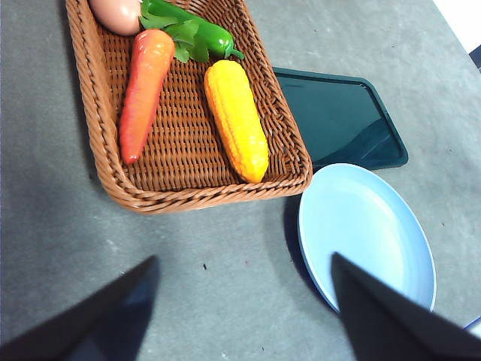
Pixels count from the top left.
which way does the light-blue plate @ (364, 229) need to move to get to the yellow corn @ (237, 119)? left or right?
left

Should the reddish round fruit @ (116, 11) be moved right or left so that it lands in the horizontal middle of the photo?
right

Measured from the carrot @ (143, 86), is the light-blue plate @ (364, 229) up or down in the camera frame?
down

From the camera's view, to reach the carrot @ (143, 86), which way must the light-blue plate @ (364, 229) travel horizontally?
left

